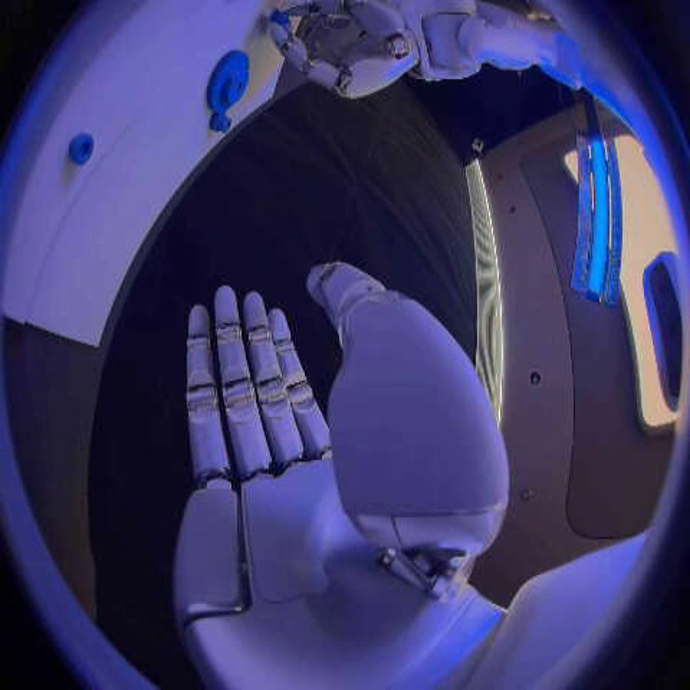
### Looking at this photo, what's the depth of the surface at (x=515, y=383)? Tell me briefly.
About 1.3 meters.

### How far into the scene is the surface at (x=420, y=270), counting from the camera? Tell me briefly.
It's roughly 1.0 meters from the lens.

### I'd like the distance from the camera to the surface at (x=496, y=222). Tell me briefly.
1.6 meters or so.

### Find the distance between the surface at (x=495, y=259) and the camera. Tell me briefly.
Estimated at 1.5 meters.

### State how much farther from the camera the surface at (x=477, y=177) is than the surface at (x=424, y=196). Tell me briefly.
It's 0.6 meters deeper.

### depth of the surface at (x=414, y=164)
Tell me briefly.
It's roughly 1.0 meters from the lens.

